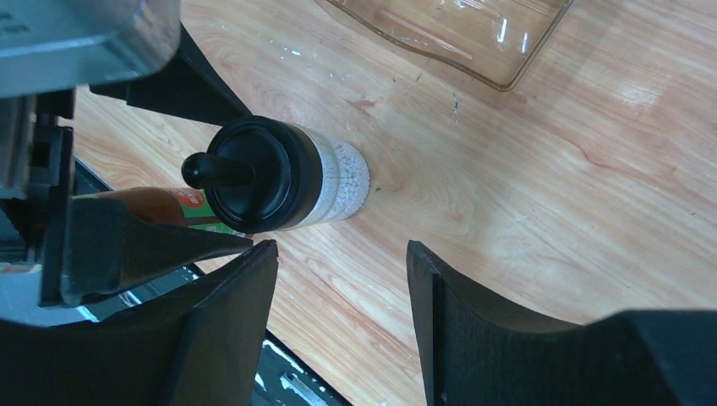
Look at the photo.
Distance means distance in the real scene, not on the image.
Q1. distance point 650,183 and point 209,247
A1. 253 mm

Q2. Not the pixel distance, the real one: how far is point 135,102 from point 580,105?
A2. 259 mm

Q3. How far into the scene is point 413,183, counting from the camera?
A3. 268 mm

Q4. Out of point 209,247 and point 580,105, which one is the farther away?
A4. point 580,105

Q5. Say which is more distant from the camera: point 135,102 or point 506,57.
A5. point 506,57

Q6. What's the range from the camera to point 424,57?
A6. 263 mm

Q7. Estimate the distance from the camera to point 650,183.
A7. 219 mm

